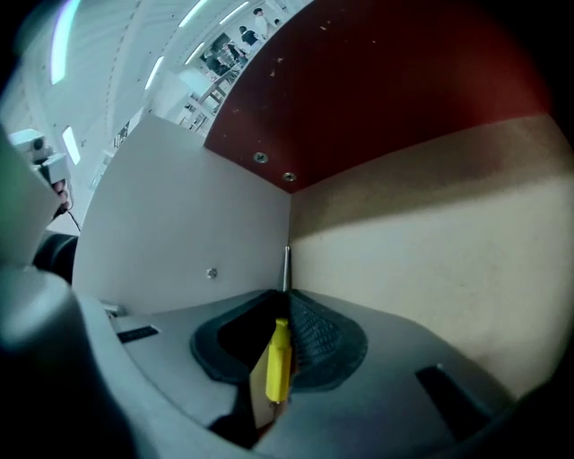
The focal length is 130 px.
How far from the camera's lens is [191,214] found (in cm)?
7.7

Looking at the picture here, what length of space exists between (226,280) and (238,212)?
0.050 metres

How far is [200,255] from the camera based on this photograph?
7.7 cm

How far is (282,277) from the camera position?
126 millimetres

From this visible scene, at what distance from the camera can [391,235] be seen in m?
0.070

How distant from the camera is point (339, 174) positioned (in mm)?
105

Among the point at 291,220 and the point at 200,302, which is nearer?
the point at 200,302

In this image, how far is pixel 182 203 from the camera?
7.4 centimetres

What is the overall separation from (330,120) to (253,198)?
8.0 centimetres

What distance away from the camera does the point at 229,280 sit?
8.5cm

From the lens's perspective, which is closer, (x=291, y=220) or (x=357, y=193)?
(x=357, y=193)

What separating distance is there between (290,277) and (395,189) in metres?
0.115

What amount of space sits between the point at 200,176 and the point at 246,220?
47 millimetres

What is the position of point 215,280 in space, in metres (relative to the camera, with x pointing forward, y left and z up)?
(0.080, 0.045, -0.037)

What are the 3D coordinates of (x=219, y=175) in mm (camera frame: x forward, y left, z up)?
(94, 50, 37)

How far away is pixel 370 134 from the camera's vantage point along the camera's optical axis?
0.220 feet

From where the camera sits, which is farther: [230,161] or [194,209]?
[230,161]
